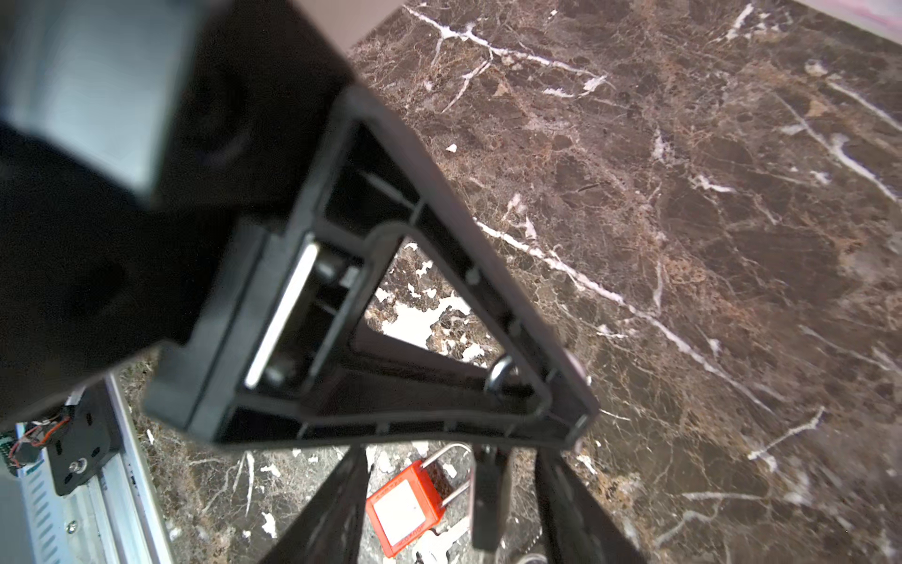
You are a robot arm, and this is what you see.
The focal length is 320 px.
TCP lateral offset to the padlock: left: 29mm
gripper approach distance the padlock: 71mm
Own-frame vertical TCP shift toward the padlock: down
